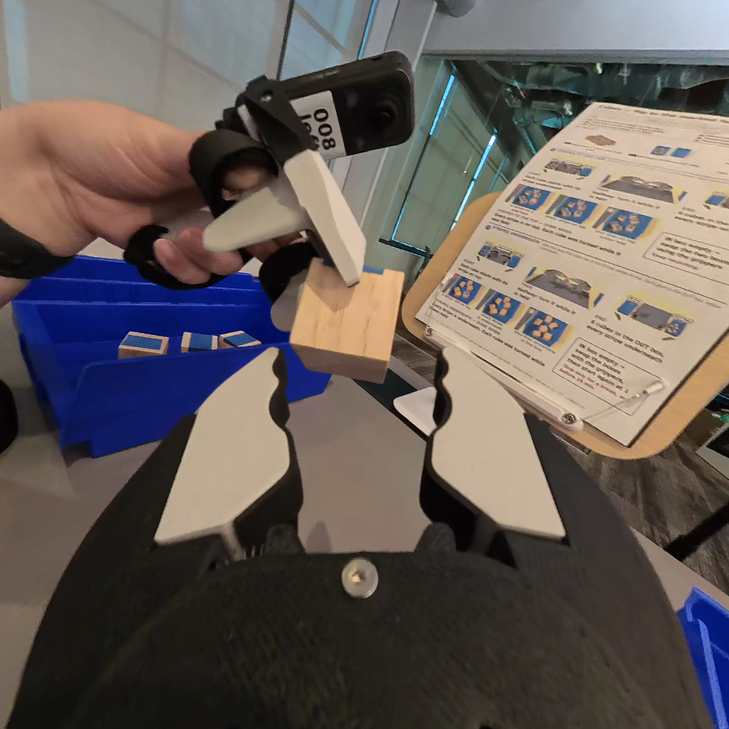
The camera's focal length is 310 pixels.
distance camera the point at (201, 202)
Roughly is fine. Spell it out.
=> Seventeen centimetres
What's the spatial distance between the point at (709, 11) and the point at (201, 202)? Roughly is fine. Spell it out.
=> Three hundred thirteen centimetres
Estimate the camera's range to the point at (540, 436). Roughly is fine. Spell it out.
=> Eight centimetres
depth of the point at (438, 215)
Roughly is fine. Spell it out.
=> Four hundred eighty-eight centimetres
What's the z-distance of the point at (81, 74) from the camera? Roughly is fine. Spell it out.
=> One hundred seventy-six centimetres
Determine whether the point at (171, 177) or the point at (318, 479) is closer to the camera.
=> The point at (171, 177)
